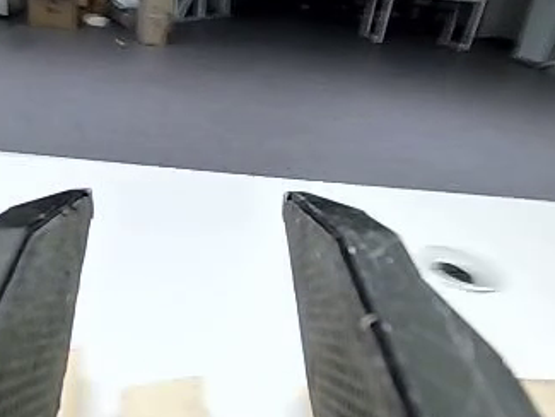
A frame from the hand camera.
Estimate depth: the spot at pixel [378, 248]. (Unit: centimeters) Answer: I'd estimate 7.3 cm.
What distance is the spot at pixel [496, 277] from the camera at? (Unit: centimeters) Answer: I'd say 40.2 cm.
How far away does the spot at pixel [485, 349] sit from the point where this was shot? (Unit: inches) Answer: Its depth is about 2.5 in.
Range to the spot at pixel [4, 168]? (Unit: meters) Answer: Roughly 0.409 m from the viewpoint.
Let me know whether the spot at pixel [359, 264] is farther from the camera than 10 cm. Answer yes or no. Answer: No
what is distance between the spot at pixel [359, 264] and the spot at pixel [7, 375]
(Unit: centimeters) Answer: Best guess: 4.5 cm.
